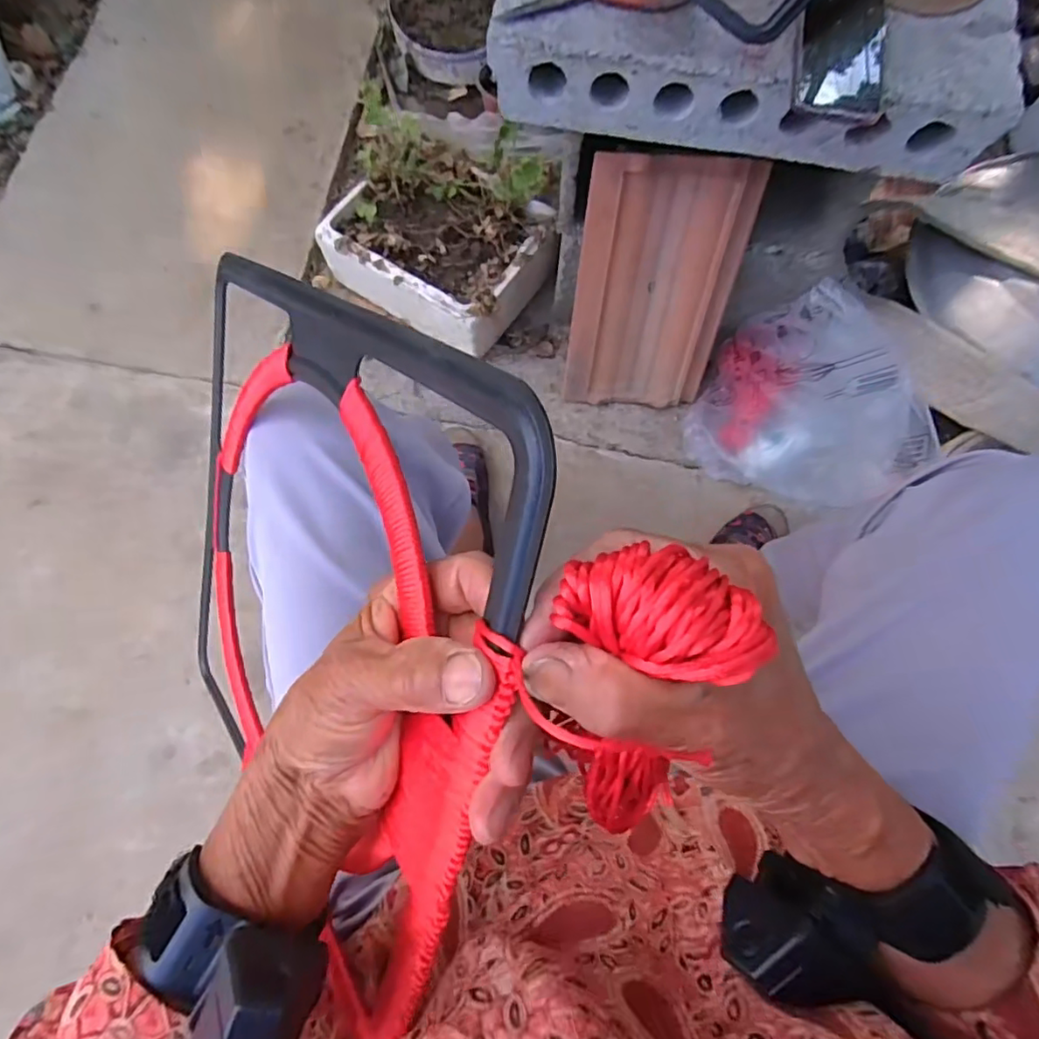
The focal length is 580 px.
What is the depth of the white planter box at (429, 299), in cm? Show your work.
Edge pixels: (314, 232), (539, 289)
True size ≈ 36.9 cm
Apparent size = sqrt((539 - 314)^2 + (289 - 232)^2) = 232 px
Distance = focal length * true size / apparent size = 580 * 36.9 / 232 = 92.2 cm
